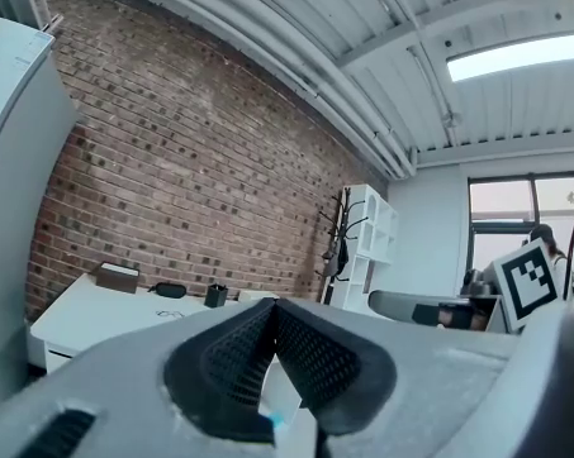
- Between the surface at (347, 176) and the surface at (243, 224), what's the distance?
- 1.41 meters
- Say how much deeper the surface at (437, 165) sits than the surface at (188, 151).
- 1.31 meters
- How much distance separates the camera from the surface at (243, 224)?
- 1.29 meters
